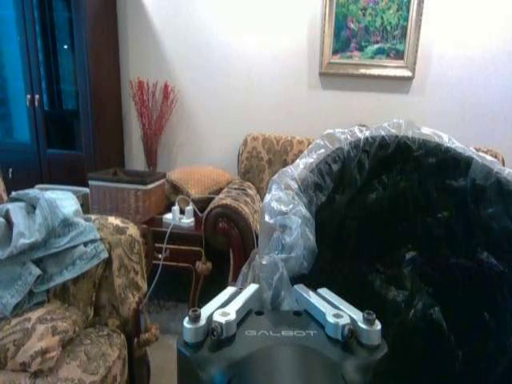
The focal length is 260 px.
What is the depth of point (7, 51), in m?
2.013
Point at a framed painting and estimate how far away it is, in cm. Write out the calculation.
Location: (370, 36)
Edges: (322, 34), (418, 39)
Span in the image = sqrt((418 - 322)^2 + (39 - 34)^2) = 96 px
True span: about 79.3 cm
Distance = focal length * true span / span in the image = 260 * 79.3 / 96 = 214.8 cm
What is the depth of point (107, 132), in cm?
223.5
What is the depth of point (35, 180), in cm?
213.9
